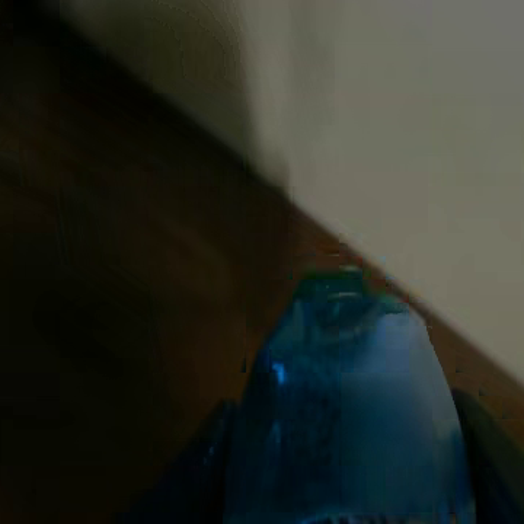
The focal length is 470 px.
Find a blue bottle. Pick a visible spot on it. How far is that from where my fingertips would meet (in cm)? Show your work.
Where the fingertips would meet: at (333, 433), depth ≈ 9.5 cm
Blue bottle: at (350, 449), depth ≈ 6.9 cm
Ahead = object depth - fingertip depth = 6.9 - 9.5 = -2.6 cm
Right of the fingertips ≈ 0.2 cm
Down from the fingertips ≈ -0.7 cm
Straight-line distance = √(ahead² + right² + down²) = √((-2.6)² + 0.2² + (-0.7)²) = 2.7 cm
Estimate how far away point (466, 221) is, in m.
0.253
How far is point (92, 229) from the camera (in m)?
0.196
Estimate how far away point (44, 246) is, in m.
0.181
